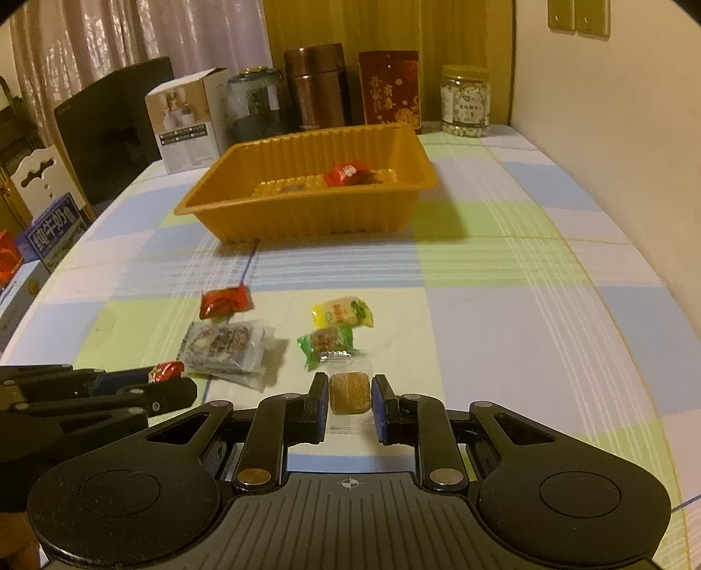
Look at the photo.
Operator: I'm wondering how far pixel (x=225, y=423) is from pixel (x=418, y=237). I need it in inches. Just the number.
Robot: 11.2
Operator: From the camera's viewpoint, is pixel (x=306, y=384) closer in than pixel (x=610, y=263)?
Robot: yes
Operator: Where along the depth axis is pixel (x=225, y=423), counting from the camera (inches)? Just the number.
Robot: 3.1
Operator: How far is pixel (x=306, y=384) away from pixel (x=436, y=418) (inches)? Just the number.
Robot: 6.0
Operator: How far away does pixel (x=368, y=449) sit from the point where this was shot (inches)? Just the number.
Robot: 7.3
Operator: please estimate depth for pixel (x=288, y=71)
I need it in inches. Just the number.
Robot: 18.7
